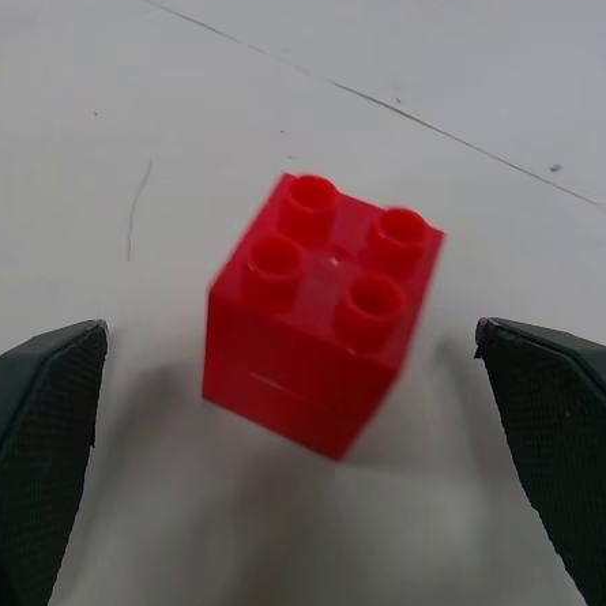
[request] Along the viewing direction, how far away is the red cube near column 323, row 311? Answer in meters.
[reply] 0.079 m.
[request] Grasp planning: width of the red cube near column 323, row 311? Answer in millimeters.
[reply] roughly 30 mm
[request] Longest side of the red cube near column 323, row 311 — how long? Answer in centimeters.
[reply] Around 4.5 cm long.
